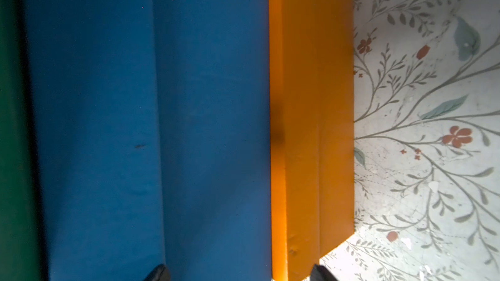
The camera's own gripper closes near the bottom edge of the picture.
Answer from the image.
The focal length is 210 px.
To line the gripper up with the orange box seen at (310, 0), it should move 0.049 meters right and 0.116 meters up.
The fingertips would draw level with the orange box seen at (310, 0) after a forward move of 0.127 meters.
